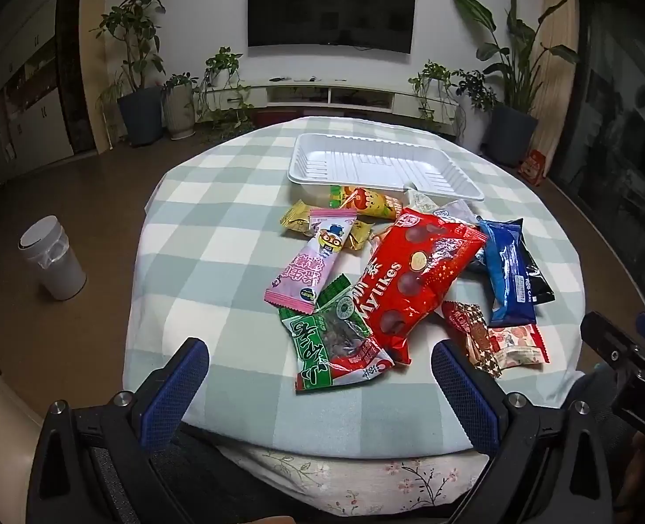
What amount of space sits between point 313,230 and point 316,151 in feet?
0.926

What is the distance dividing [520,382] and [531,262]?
0.143 meters

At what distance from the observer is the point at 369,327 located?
0.202m

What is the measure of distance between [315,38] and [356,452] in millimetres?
2469

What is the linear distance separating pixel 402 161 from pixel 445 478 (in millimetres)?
521

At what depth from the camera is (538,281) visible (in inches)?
9.38

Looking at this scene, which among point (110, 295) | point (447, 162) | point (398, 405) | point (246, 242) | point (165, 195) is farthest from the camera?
point (110, 295)

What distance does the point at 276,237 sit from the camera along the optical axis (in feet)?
1.051

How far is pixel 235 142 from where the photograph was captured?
1.826 ft

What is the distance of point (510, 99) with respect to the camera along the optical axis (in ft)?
5.513

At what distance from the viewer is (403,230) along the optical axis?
0.232 m

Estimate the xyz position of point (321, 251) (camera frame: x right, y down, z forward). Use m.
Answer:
(-0.001, -0.010, 0.267)

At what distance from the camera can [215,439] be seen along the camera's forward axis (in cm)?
16.6

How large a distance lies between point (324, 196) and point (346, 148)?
19.3 cm

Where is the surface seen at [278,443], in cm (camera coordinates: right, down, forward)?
(-3.1, 12.9, 16.0)

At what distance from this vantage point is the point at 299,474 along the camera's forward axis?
0.145 metres

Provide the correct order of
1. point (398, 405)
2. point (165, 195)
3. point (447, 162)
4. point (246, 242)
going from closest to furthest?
point (398, 405) → point (246, 242) → point (165, 195) → point (447, 162)

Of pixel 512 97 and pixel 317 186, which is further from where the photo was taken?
pixel 512 97

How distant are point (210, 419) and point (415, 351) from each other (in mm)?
180

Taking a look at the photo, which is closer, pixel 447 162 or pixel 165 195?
pixel 165 195

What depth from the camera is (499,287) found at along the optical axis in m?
0.240

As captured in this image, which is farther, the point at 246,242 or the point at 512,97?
the point at 512,97

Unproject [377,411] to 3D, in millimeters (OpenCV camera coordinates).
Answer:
(42, 114, 182)
